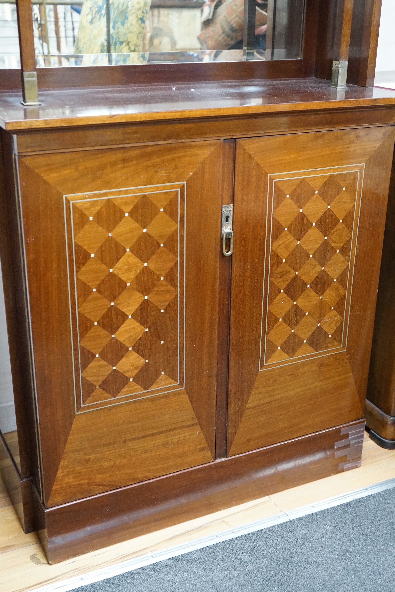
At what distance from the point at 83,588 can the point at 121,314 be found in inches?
30.8

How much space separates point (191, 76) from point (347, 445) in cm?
136

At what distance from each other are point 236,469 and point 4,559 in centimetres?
76

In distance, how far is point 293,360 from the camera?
7.00ft

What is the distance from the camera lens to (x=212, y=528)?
6.92ft

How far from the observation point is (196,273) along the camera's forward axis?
6.21 feet

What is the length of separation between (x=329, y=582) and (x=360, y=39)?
164cm

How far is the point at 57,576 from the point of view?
6.28ft

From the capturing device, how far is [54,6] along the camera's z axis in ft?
6.17

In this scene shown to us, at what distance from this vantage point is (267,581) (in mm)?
1909

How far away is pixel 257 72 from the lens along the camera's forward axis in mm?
2193

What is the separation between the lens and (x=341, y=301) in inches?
84.9

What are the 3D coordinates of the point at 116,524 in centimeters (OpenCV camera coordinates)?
(-25, 69, 203)

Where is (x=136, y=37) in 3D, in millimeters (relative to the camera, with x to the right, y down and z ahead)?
(-184, -775, 1998)

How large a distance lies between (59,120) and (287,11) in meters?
1.03

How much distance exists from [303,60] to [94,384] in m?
1.29

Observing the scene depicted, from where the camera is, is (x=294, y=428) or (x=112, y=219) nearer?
(x=112, y=219)

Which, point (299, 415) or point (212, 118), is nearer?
point (212, 118)

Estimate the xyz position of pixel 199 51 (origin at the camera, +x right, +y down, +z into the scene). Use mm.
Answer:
(6, -765, 2091)

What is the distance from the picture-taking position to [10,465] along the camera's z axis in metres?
2.12

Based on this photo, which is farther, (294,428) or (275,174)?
(294,428)
